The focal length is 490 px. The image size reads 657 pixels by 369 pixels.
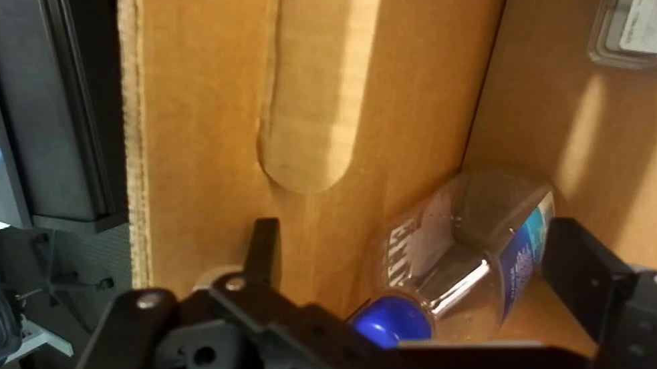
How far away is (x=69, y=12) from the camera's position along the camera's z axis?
851 mm

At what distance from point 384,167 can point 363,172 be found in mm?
22

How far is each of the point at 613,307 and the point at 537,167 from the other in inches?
8.13

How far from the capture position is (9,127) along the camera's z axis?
97.2 centimetres

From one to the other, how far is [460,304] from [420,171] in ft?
0.294

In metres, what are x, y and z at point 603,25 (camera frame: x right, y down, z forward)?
(0.147, -0.086, 0.265)

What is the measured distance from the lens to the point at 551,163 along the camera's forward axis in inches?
12.24

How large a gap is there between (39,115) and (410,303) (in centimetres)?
94.3

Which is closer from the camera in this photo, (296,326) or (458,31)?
(296,326)

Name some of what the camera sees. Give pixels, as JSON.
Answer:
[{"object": "clear water bottle", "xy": [462, 264]}]

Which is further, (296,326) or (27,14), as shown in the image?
(27,14)

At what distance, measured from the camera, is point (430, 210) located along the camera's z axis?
27.7 cm

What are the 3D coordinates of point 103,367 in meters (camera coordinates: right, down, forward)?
(-0.040, 0.033, 0.088)

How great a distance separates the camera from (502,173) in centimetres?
31.5

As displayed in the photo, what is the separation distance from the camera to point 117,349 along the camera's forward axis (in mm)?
92

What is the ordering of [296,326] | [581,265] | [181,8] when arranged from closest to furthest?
[296,326]
[181,8]
[581,265]

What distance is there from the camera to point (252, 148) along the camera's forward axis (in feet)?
0.490

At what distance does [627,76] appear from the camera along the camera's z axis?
0.275 metres
